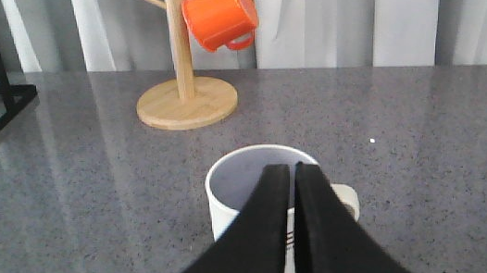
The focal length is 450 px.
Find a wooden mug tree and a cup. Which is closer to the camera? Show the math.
Wooden mug tree: at (191, 102), depth ≈ 59.8 cm
Cup: at (221, 15), depth ≈ 53.0 cm
Depths: 53.0 < 59.8
Answer: cup
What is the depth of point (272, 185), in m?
0.099
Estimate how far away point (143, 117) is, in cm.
57.3
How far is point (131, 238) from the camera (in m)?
0.403
